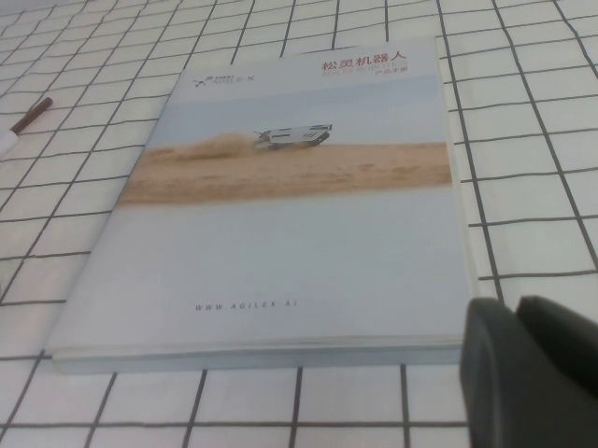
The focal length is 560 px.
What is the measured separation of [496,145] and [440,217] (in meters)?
0.091

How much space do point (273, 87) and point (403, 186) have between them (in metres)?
0.178

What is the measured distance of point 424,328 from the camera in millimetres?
263

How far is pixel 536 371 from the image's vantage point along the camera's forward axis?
85mm

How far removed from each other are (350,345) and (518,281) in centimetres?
9.4

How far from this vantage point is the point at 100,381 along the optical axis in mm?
300

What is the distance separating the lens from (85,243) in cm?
39.1

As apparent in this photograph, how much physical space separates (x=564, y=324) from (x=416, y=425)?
0.526 ft

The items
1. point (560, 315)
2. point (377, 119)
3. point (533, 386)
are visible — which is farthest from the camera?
point (377, 119)

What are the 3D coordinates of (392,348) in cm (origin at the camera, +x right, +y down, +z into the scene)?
(4.7, 5.5, 26.2)

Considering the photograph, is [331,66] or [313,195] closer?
[313,195]

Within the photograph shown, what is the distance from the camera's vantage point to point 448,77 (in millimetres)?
446

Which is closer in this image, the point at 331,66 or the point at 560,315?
the point at 560,315

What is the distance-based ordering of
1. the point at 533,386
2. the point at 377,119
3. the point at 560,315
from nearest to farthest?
the point at 533,386 → the point at 560,315 → the point at 377,119

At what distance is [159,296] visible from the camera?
31.7cm

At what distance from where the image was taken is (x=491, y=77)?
43.4cm

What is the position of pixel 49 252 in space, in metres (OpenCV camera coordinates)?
(-0.167, 0.015, 0.391)

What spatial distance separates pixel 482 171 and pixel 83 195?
0.290m

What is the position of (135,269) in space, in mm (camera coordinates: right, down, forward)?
(-93, 23, 338)

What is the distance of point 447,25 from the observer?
0.510m

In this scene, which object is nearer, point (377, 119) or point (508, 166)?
point (508, 166)

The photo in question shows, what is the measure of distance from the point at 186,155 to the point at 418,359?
23.5 centimetres

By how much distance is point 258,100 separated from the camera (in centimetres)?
45.6
